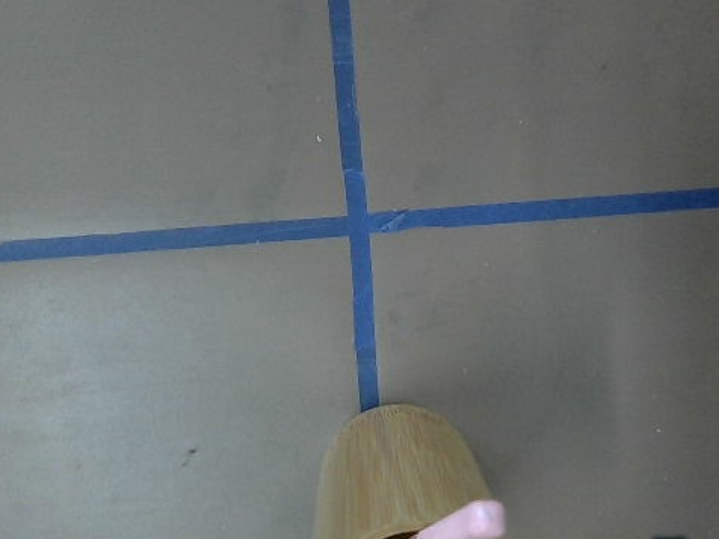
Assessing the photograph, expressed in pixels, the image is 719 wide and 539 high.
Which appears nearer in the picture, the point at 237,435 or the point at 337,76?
the point at 337,76

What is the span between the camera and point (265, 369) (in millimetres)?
356

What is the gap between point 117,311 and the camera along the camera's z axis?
1.155ft

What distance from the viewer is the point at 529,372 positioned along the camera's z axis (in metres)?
0.357

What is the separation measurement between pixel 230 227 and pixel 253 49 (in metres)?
0.085

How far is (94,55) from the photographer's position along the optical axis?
337 mm

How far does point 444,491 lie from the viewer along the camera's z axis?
0.258 m

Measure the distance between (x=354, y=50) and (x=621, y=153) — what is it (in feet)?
0.456

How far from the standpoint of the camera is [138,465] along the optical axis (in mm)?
362

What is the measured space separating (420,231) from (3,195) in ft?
0.664

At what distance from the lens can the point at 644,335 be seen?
0.355 metres

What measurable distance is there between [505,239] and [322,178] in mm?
95

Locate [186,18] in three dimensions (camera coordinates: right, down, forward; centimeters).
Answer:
(-8.0, -11.7, 33.5)

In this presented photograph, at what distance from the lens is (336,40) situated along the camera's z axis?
13.26 inches

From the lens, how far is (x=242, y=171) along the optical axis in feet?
1.128

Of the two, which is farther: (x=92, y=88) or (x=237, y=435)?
(x=237, y=435)

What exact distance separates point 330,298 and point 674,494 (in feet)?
0.696

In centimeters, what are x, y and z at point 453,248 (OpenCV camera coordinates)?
(4.7, -1.0, 34.9)

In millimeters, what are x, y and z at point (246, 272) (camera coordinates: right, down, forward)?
(-56, 2, 350)

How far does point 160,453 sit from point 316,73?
207 mm
